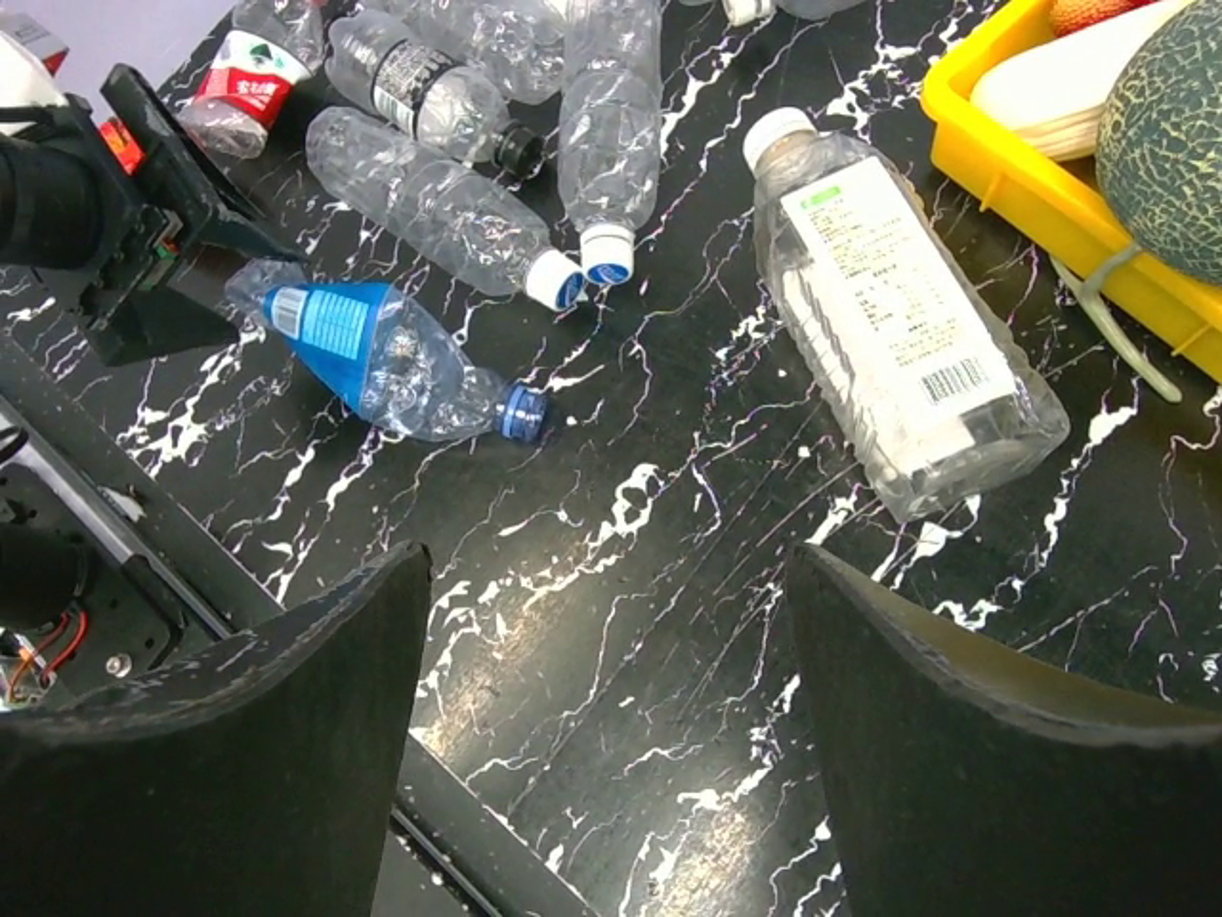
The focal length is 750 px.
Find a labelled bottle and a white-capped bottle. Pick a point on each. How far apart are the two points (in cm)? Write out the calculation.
Labelled bottle: pixel (944, 409), depth ≈ 32.4 cm
White-capped bottle: pixel (613, 46), depth ≈ 45.9 cm
Gap in the image plane ≈ 27.6 cm
Depth gap = 45.9 - 32.4 = 13.5 cm
Distance = sqrt(gap in the image plane^2 + depth gap^2) = sqrt(27.6^2 + 13.5^2) = 30.7 cm
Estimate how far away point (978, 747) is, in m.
0.071
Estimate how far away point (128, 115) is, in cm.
36.8
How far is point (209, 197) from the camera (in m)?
0.357
